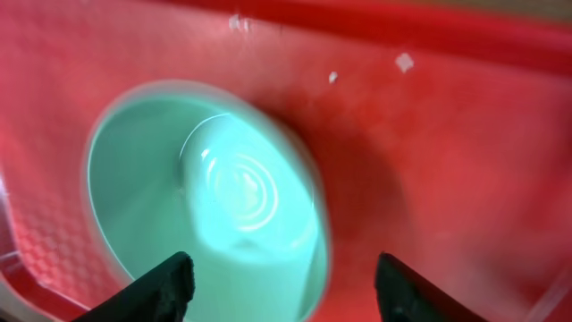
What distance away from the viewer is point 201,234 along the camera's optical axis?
17.1 cm

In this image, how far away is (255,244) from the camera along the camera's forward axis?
6.54 inches

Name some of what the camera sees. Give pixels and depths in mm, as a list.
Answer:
- small pale whitish-green bowl (215, 197): 166 mm

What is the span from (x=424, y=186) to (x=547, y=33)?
7.4cm

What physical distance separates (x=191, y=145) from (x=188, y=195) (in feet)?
0.099

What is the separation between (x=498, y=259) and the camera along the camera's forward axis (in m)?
0.136

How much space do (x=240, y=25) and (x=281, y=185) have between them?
0.082 metres

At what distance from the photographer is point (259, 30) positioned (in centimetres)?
13.8

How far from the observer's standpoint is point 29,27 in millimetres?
185

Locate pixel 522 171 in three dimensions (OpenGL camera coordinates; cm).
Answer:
(10.2, -0.5, -12.2)

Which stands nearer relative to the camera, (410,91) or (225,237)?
(410,91)

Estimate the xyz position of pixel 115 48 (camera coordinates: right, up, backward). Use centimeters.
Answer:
(-9.8, 6.5, -16.8)

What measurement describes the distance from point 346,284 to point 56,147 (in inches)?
8.84

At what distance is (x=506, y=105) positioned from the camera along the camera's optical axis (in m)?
0.117

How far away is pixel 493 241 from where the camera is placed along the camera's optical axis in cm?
13.4

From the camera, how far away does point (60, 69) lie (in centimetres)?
18.8

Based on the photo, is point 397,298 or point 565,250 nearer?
point 397,298

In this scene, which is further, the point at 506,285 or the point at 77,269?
the point at 77,269
